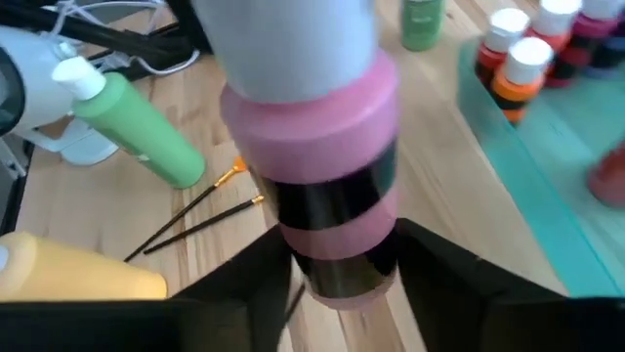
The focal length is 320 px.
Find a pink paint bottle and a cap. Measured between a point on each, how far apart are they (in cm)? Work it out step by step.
Pink paint bottle: at (596, 23), depth ≈ 26.0 cm
Cap: at (76, 74), depth ≈ 24.1 cm
Gap in the image plane ≈ 41.9 cm
Depth gap = 26.0 − 24.1 = 1.9 cm
Total distance = √(gap in the image plane² + depth gap²) = √(41.9² + 1.9²) = 41.9 cm
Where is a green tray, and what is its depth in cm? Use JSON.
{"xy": [543, 153], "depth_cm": 29.7}
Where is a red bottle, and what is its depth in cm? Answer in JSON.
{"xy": [606, 177], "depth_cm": 25.0}
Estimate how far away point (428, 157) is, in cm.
31.9
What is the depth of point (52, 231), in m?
0.38
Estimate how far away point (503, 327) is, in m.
0.05
